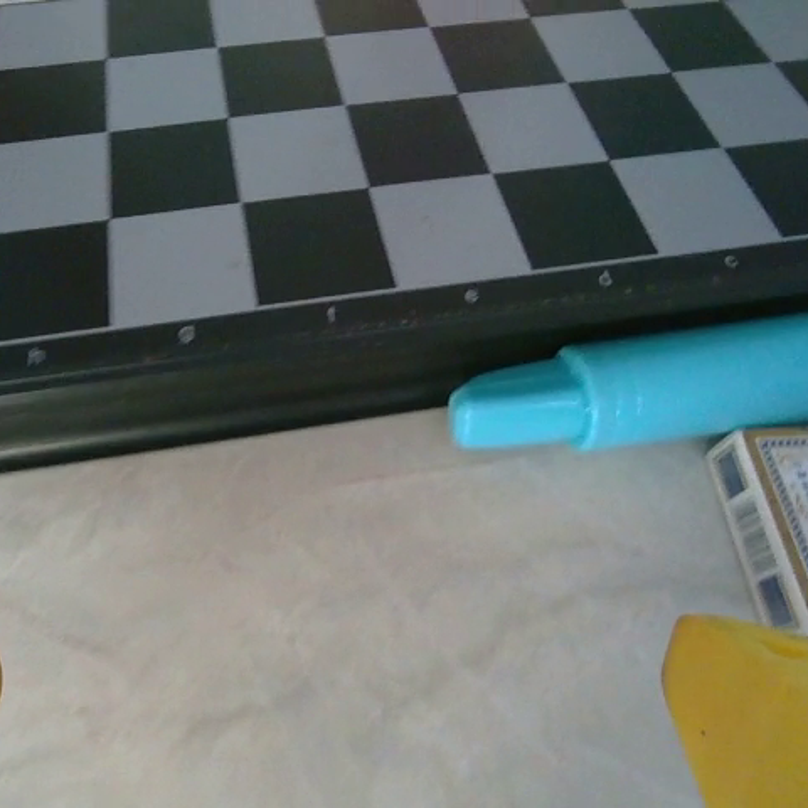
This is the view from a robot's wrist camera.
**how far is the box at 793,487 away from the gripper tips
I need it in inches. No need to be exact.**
6 inches in a straight line.

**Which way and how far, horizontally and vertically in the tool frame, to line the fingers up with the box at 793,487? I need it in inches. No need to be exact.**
Go 5 inches to the right and 1 inch down.

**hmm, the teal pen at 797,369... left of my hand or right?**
Should be right.

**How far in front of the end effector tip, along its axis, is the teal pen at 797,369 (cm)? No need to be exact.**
It's 10 centimetres.

